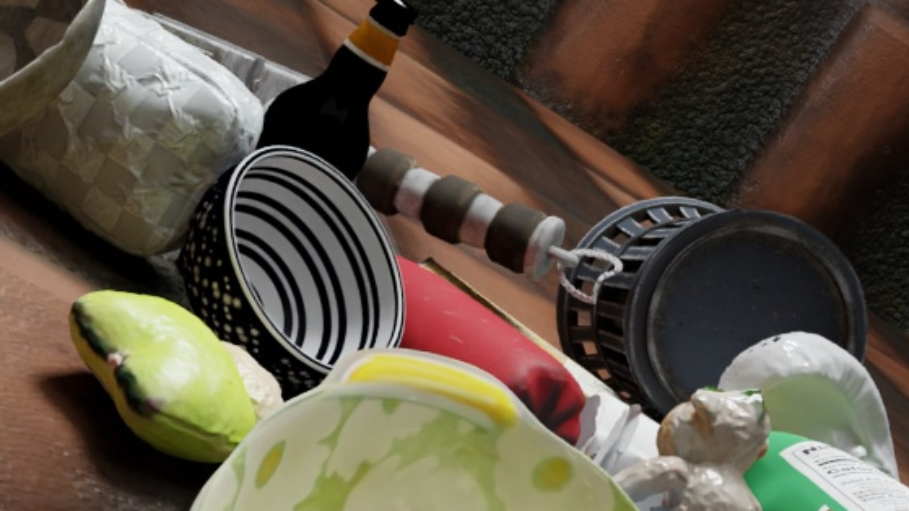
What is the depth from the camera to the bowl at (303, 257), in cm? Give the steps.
Edges: (225, 172), (399, 346)
Physical span across the line of sight ≈ 12.1 cm
Span in pixels = √((399 - 225)² + (346 - 172)²) = 246 px
Focal length ≈ 1490 px
Distance = focal length · physical span / span in pixels = 1490 · 12.1 / 246 = 73.3 cm
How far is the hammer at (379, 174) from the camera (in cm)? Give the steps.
Edges: (155, 18), (622, 270)
Physical span across the line of sight ≈ 32.1 cm
Span in pixels = √((622 - 155)² + (270 - 18)²) = 531 px
Distance = focal length · physical span / span in pixels = 1490 · 32.1 / 531 = 90.1 cm
